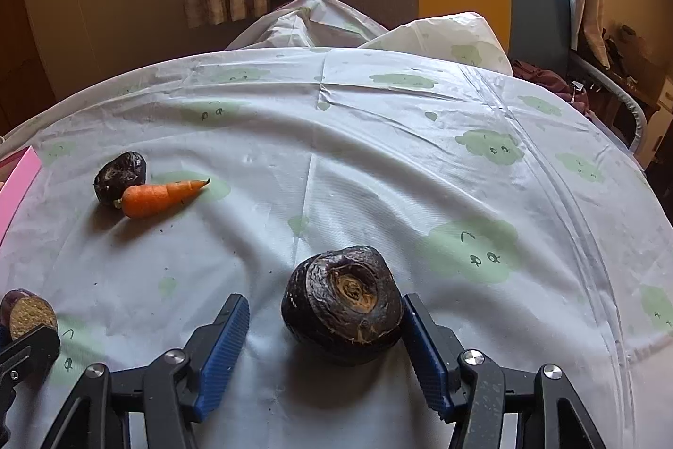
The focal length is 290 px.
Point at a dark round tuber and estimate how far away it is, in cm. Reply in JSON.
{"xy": [341, 306], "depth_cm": 9.6}
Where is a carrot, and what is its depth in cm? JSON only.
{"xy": [147, 199], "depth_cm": 15.1}
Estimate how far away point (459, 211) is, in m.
0.16
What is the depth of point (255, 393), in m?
0.10
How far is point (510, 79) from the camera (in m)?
0.31
